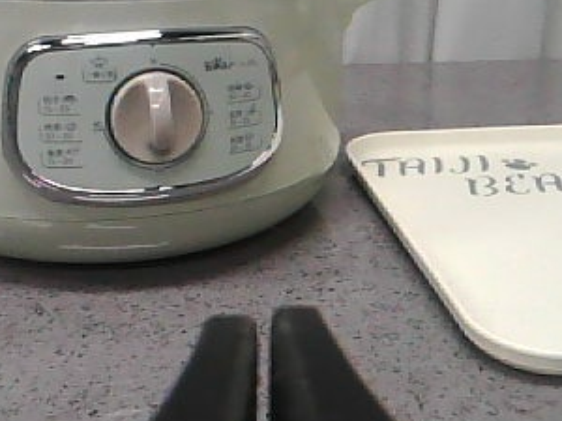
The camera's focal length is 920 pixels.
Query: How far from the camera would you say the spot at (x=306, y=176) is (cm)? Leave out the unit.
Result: 45.5
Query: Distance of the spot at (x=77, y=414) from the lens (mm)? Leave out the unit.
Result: 337
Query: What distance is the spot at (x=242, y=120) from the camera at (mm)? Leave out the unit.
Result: 403
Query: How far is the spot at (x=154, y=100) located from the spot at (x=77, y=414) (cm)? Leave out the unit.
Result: 12.5
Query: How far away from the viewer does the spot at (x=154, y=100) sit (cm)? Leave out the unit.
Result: 37.4
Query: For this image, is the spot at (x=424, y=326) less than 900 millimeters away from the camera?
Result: Yes
